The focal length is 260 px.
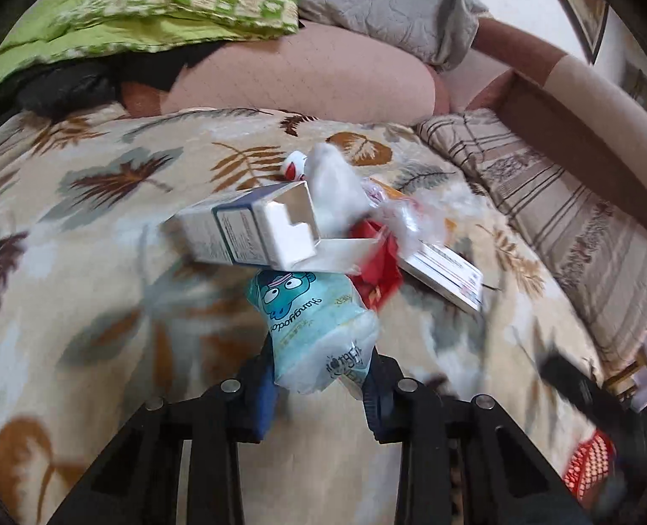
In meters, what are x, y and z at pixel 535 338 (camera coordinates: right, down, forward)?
(0.255, 0.088, 0.226)

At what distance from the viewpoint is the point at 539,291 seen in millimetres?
289

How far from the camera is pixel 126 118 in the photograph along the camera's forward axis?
289 millimetres

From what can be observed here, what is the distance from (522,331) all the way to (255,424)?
29.9cm

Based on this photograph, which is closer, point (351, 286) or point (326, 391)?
point (351, 286)

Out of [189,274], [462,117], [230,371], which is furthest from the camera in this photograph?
[462,117]

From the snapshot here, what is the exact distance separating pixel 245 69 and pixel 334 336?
0.456m

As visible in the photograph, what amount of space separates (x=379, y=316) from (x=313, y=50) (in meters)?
0.477

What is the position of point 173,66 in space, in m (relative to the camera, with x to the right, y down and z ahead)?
(-0.245, -0.326, 0.283)

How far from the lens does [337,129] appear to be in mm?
408

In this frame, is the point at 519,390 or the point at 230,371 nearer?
the point at 230,371

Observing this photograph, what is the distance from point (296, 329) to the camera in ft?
0.300

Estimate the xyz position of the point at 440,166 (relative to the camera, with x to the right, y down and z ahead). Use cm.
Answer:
(21.9, -18.2, 43.3)

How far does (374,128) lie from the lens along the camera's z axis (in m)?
0.472

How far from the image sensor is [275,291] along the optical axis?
0.105m

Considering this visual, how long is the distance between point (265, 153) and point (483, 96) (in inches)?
26.56

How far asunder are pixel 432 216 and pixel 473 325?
113mm

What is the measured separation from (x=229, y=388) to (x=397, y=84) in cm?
62.5

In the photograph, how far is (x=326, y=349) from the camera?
8.7cm

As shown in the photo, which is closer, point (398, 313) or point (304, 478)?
point (304, 478)

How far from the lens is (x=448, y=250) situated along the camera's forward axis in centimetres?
23.8

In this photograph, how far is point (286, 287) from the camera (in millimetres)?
104

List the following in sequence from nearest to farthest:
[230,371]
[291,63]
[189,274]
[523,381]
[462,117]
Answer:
[230,371] < [189,274] < [523,381] < [291,63] < [462,117]
